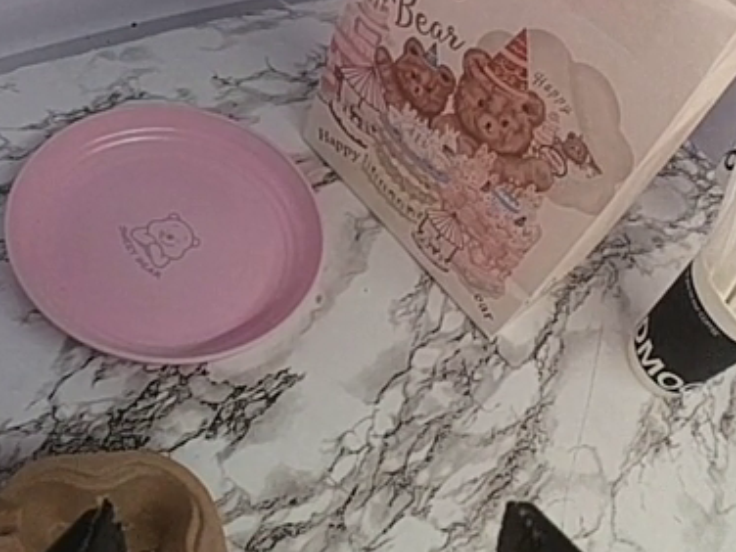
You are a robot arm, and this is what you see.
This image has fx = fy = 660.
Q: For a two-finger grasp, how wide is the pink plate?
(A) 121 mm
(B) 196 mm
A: (B) 196 mm
